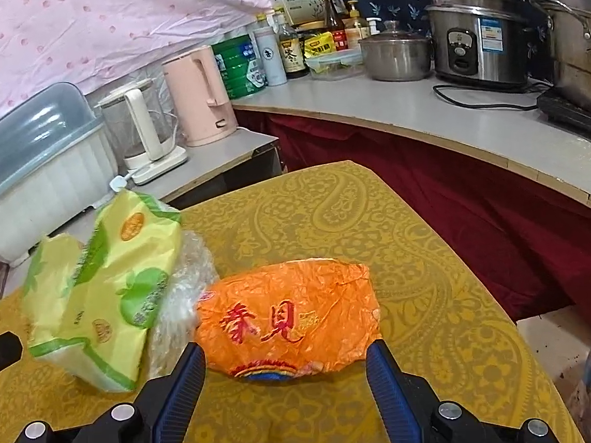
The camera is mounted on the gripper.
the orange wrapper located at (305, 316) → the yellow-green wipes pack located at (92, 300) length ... 0.163 m.
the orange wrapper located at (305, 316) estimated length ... 0.129 m.
